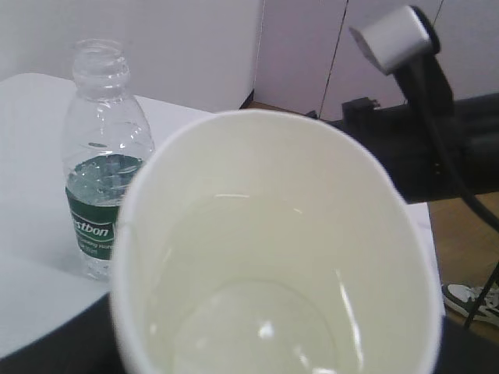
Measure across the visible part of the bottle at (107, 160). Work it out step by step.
Real span ~ 17.0 cm
Opposite edges: (107, 40), (107, 276)
Apparent span = 276 - 40 = 236 px
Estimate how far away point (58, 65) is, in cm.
65.7
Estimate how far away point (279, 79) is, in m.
2.19
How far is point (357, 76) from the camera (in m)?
2.10
